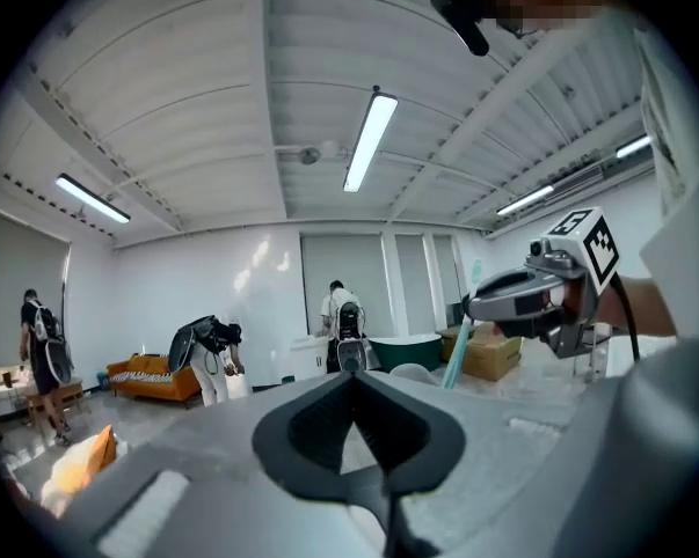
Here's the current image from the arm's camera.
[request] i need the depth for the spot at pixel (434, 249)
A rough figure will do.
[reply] 3.31 m.
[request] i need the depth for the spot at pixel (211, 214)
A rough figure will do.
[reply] 2.23 m.
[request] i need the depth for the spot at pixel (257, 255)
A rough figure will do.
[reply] 2.54 m.
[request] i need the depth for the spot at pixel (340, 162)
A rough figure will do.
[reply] 1.78 m.
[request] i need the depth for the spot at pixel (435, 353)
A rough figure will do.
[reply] 2.32 m.
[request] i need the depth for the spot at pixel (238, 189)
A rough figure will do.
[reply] 1.87 m.
